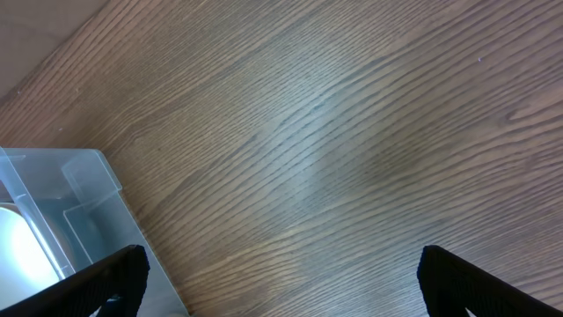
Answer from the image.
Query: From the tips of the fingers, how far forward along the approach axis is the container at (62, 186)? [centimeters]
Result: about 24.1 cm
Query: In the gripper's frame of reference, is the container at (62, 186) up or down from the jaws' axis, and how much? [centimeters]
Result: down by 11.3 cm
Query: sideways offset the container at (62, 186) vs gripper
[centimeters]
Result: left by 28.0 cm
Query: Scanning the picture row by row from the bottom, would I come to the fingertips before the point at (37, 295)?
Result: no
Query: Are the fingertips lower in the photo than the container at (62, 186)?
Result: yes
